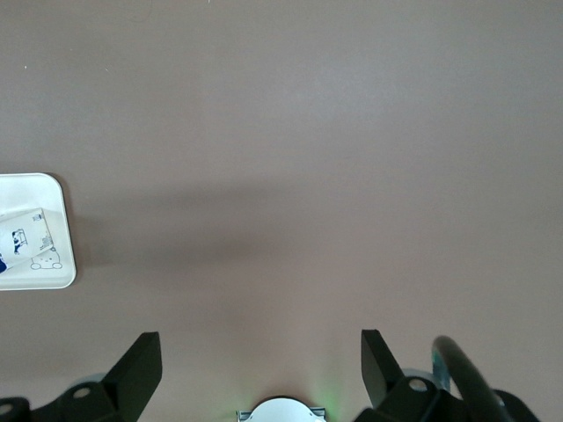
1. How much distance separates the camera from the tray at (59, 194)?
603 millimeters
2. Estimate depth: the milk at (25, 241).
559 millimeters
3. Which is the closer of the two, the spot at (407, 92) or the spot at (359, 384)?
the spot at (407, 92)
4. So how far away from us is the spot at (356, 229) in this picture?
622 millimeters
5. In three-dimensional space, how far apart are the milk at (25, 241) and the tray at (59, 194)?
95 millimeters
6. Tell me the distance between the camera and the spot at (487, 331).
670 millimeters
